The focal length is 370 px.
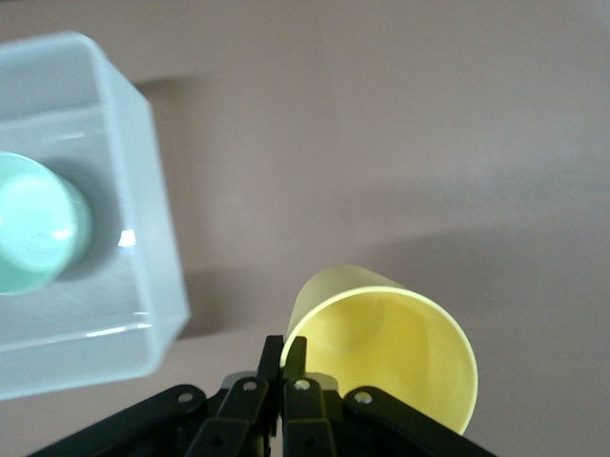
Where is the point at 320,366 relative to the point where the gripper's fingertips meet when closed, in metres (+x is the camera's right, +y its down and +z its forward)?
(0.018, 0.014, 0.046)

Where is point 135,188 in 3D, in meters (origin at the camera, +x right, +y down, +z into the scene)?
(-0.128, -0.033, 0.274)

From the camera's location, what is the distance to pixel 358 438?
0.107m

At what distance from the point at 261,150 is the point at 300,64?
8.9cm

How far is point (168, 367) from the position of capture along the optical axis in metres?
0.359

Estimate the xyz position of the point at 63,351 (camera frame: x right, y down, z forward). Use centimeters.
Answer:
(-22.9, 11.2, 34.3)

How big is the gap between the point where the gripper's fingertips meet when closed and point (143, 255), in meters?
0.156

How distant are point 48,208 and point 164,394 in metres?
0.323

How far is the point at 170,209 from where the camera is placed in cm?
35.1

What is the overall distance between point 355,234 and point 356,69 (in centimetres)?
15.7

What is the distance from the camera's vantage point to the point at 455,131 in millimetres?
350

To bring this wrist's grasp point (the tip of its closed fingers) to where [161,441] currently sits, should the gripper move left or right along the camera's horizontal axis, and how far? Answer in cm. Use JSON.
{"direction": "left", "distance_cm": 3.0}

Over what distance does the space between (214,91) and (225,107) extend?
0.057ft

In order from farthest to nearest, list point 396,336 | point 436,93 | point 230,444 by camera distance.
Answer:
point 436,93
point 396,336
point 230,444

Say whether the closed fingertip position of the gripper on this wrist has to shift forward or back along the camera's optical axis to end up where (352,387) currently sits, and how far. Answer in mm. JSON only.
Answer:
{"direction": "forward", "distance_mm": 34}

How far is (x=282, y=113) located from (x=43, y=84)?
19.7 centimetres

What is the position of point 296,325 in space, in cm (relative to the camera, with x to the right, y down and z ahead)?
(-0.4, 3.4, 13.8)

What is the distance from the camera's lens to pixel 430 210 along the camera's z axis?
0.353m

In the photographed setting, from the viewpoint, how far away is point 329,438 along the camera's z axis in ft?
0.285

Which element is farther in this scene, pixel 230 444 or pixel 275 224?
pixel 275 224

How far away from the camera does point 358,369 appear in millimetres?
209

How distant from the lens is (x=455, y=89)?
0.348 m

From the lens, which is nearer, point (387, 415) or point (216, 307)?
point (387, 415)

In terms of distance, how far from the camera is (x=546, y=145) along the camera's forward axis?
35.1 cm

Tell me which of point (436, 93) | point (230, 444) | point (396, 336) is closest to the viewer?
point (230, 444)

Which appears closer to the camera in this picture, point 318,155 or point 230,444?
point 230,444

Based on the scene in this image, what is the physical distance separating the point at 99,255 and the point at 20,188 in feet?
0.321
